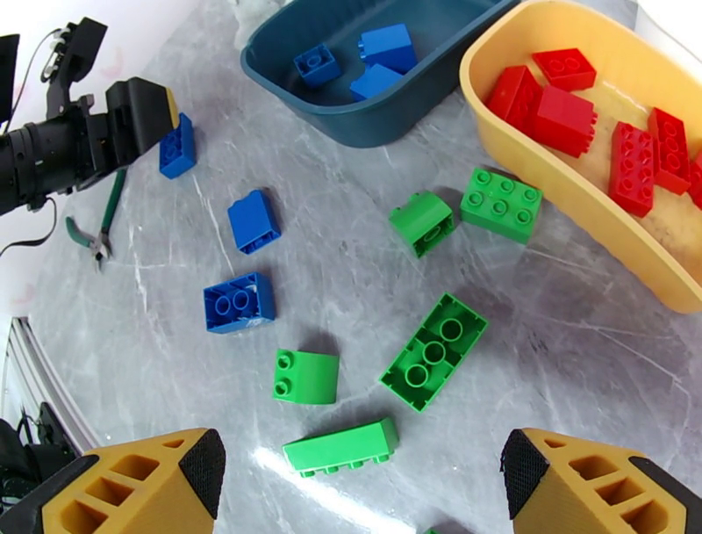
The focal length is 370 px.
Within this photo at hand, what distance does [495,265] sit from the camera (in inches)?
8.84

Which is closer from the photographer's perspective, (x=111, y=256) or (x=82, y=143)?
(x=82, y=143)

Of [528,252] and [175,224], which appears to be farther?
[175,224]

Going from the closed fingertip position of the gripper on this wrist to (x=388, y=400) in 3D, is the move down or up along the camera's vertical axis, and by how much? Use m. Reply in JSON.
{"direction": "down", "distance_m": 0.032}

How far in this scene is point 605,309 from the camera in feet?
0.644

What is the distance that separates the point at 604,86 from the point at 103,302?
20.44 inches

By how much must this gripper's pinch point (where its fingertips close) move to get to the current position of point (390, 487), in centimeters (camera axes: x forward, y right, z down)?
(11.7, 1.7, 9.0)

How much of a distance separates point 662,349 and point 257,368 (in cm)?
28.5

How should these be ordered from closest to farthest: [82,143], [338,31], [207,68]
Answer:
[82,143] → [338,31] → [207,68]

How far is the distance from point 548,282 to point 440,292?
7.2cm

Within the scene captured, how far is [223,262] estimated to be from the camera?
0.281 m

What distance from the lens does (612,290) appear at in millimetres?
198

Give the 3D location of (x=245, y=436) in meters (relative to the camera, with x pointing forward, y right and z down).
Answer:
(0.241, -0.084, 0.120)

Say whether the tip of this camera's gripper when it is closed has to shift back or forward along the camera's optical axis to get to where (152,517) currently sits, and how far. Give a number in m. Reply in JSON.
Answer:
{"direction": "back", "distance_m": 0.042}

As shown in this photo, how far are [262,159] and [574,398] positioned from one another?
29.6 centimetres

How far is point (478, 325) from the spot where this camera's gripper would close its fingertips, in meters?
0.130

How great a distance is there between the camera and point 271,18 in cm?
25.7

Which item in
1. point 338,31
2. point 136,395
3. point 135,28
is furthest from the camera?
point 135,28

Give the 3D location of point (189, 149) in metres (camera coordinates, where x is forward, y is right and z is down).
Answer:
(0.314, -0.163, -0.115)

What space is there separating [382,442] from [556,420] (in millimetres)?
109

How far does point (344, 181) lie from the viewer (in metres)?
0.269

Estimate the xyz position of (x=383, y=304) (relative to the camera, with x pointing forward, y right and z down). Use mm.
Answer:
(238, 15, 22)

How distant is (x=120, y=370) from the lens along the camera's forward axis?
289mm

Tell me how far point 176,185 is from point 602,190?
0.365 meters

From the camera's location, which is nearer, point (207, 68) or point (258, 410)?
point (258, 410)

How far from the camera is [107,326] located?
0.308m

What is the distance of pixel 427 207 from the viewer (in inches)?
8.46
